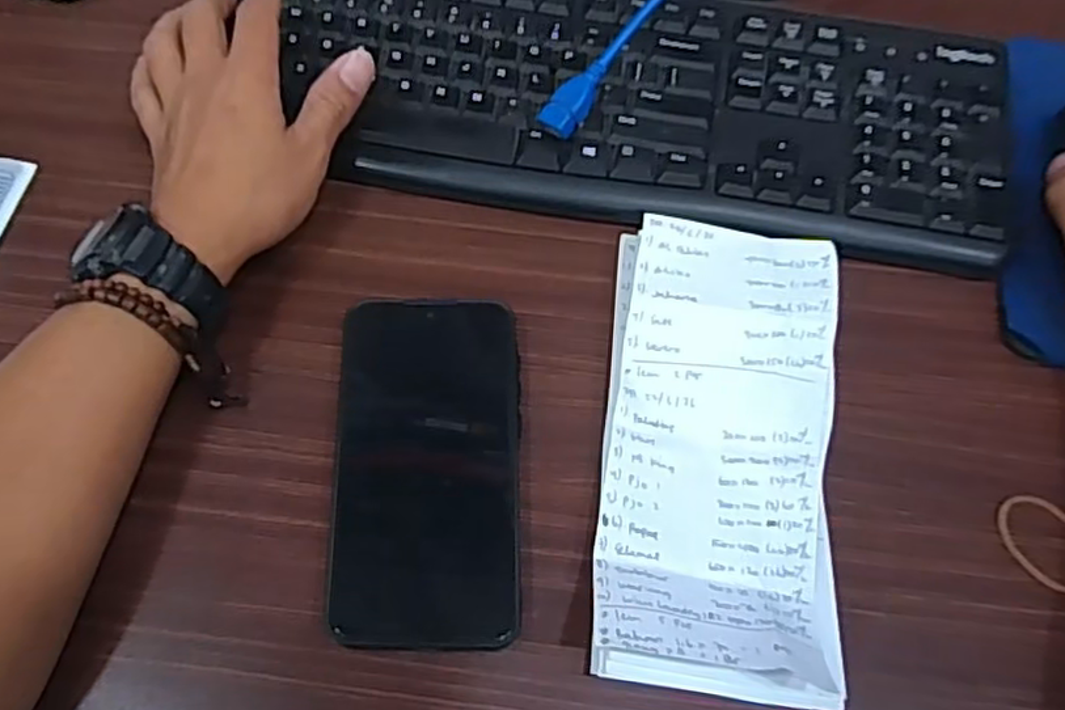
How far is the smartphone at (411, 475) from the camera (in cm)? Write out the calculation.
Edge pixels: (424, 300), (422, 651)
Real size across the line of sight ≈ 15.7 cm
Size in pixels = √((424 - 422)² + (651 - 300)²) = 351 px
Focal length ≈ 790 px
Distance from the camera = focal length · real size / size in pixels = 790 · 15.7 / 351 = 35.3 cm
